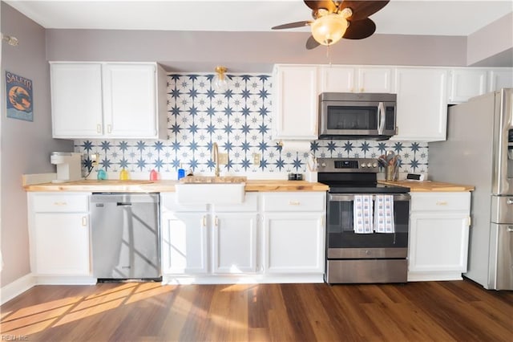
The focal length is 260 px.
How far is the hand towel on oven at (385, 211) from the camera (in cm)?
233.4
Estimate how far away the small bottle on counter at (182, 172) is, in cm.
290.8
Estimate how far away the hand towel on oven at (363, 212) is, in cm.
232.0
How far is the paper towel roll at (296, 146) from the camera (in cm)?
271.3
